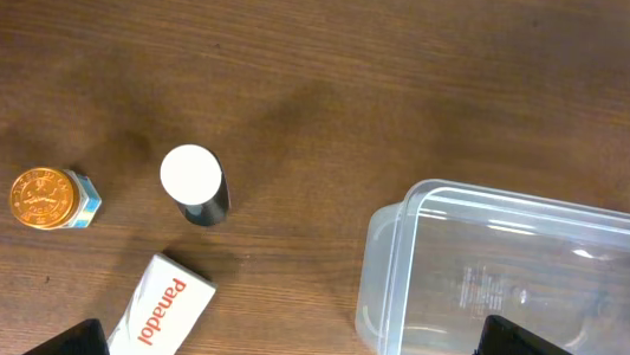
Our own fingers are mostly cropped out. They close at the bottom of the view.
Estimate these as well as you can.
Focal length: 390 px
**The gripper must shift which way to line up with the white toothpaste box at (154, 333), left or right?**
Left.

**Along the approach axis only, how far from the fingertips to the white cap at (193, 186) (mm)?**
109 millimeters.

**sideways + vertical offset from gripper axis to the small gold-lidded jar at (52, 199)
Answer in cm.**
15.4 centimeters left; 3.2 centimeters down.

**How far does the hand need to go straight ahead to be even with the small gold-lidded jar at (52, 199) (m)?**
0.146 meters.

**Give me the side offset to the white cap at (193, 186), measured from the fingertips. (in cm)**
5.3 centimeters left.

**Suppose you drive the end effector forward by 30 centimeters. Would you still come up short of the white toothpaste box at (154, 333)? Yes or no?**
No.

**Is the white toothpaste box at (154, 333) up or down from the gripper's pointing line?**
Down.

